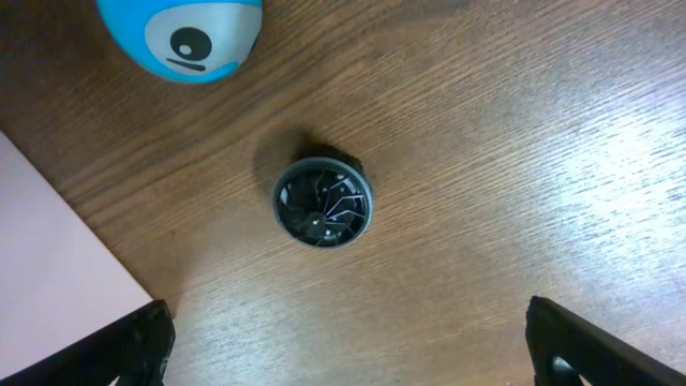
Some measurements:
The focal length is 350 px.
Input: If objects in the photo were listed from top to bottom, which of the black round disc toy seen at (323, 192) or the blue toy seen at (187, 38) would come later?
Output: the black round disc toy
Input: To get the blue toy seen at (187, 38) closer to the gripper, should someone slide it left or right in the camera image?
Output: right
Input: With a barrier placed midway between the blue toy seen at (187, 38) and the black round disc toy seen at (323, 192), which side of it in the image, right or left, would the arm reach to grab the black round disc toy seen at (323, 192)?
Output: right
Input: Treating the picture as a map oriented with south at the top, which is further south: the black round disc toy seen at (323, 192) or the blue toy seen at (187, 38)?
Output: the blue toy
